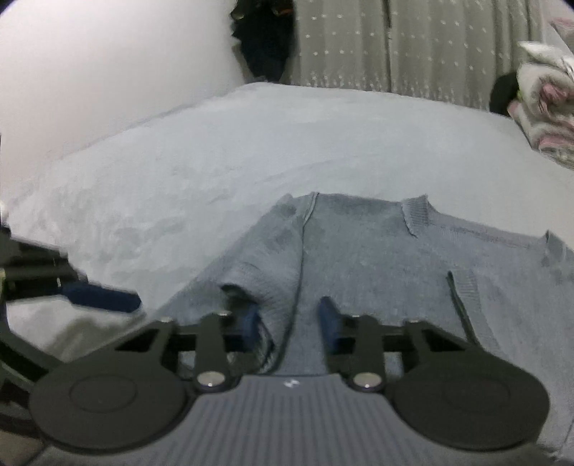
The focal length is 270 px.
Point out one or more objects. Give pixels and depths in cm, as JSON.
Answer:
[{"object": "sweater", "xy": [377, 258], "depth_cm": 18.6}]

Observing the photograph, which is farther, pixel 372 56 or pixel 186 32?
pixel 372 56

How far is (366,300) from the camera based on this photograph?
0.15 metres

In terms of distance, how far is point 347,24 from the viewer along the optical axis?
65.81 inches

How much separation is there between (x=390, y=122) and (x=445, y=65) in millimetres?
1736

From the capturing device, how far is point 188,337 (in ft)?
0.28

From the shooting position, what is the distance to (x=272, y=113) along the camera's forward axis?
678mm

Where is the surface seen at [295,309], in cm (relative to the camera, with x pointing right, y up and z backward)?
(0.3, -4.3, -15.5)

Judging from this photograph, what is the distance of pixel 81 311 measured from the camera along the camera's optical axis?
0.16 m

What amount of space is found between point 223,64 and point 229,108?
156.9cm

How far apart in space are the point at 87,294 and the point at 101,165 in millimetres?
511

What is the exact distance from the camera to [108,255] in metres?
0.22

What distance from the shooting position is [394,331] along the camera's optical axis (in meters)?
0.08

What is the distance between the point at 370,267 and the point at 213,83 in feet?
7.53

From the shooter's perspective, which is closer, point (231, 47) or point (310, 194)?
point (310, 194)

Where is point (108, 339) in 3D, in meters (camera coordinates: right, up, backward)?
(-0.124, -0.071, -0.141)

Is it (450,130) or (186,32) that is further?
(186,32)

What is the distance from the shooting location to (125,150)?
55.8 centimetres
